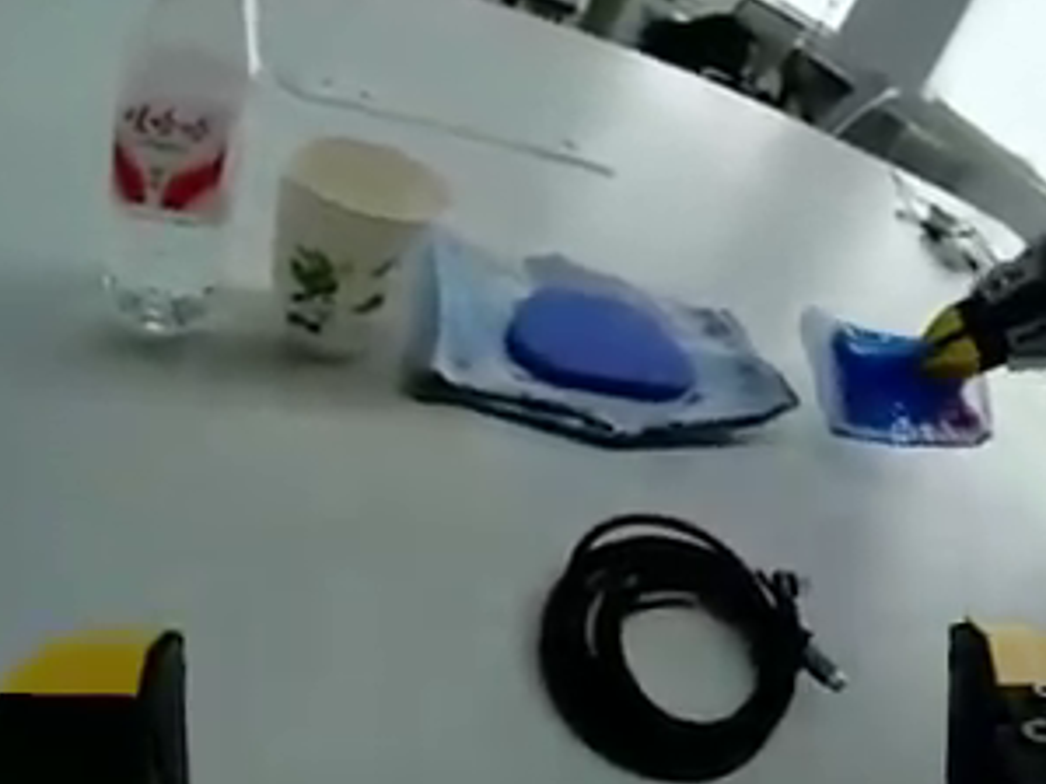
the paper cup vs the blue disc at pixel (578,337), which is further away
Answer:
the blue disc
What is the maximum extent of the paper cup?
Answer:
9.2 centimetres.
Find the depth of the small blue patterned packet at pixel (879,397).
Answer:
Approximately 42.9 centimetres.
